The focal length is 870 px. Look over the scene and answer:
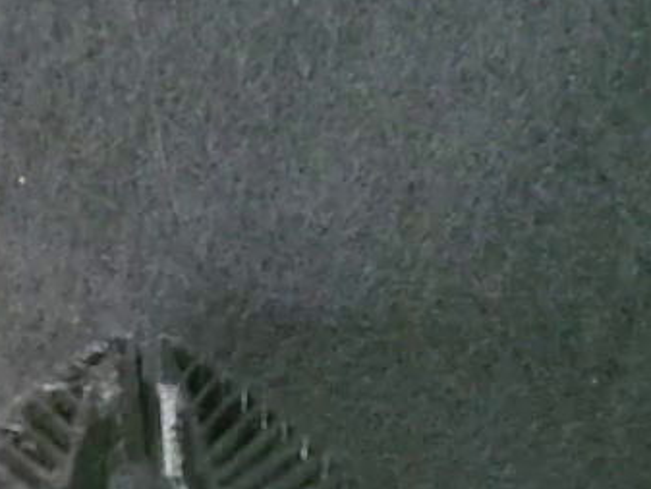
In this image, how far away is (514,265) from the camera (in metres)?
0.145

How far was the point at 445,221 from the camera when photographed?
0.142 meters

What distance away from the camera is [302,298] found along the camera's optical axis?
0.455 feet

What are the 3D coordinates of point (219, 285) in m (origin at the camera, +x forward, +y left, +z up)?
(0.136, 0.017, -0.006)

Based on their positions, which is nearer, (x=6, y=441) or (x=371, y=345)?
(x=6, y=441)

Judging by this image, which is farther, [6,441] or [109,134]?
[109,134]

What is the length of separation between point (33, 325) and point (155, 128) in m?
0.036

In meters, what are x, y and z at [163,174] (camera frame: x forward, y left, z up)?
(0.133, 0.025, 0.011)

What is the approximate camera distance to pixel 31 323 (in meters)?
0.131

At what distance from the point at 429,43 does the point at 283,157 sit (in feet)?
0.094

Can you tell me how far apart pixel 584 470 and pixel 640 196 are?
45 millimetres

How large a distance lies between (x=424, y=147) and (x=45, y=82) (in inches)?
2.33

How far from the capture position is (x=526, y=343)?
147mm

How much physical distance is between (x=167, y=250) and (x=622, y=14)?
0.080 m

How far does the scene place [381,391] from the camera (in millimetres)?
143

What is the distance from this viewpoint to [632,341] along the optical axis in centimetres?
15.0

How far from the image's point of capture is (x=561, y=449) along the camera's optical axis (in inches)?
5.88

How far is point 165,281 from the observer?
5.29 inches

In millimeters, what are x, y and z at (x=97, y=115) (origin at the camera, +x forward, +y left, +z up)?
(130, 34, 20)

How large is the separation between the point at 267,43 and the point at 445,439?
2.72 inches
